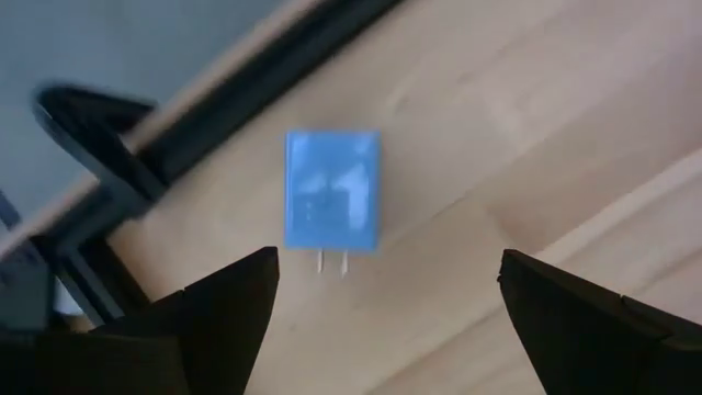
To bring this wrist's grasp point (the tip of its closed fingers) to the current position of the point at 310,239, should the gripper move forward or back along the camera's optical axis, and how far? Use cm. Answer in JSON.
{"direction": "forward", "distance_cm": 5.8}

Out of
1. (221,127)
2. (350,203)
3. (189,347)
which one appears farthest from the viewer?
(221,127)

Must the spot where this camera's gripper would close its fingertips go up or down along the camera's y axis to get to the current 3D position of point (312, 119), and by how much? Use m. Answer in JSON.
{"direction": "up", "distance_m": 0.063}

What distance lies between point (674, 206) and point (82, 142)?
11.46 inches

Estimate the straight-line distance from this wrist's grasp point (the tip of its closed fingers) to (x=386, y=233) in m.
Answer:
0.084

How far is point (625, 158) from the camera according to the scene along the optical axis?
0.178 m

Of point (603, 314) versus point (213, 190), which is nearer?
point (603, 314)

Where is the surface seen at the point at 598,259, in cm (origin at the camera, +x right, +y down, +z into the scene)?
(12.8, 3.1, 18.4)

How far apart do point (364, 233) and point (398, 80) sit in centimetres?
8.2

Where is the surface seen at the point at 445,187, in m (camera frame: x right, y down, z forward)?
(0.048, -0.007, 0.188)

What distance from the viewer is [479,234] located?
7.42 inches

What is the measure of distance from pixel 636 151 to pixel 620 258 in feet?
0.181

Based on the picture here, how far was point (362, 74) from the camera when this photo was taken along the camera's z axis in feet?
0.609

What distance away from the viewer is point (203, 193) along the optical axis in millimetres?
201

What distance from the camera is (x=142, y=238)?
206 millimetres

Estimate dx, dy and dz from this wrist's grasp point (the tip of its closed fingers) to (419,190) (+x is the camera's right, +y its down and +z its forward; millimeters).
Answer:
(25, -25, 80)

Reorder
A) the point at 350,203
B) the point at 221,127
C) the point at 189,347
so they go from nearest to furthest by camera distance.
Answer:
the point at 189,347, the point at 350,203, the point at 221,127

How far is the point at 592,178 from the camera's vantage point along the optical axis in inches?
7.10

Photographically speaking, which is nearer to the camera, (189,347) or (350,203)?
(189,347)

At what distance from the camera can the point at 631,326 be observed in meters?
0.061

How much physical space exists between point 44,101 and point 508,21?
226 mm

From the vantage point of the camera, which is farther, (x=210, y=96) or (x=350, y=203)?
(x=210, y=96)

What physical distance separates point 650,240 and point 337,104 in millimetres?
177

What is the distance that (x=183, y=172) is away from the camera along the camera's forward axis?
192mm

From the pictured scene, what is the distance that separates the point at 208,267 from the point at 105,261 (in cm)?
5.8

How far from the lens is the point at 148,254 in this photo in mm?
207

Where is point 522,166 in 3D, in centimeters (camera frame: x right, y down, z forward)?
(8.7, -1.8, 18.3)
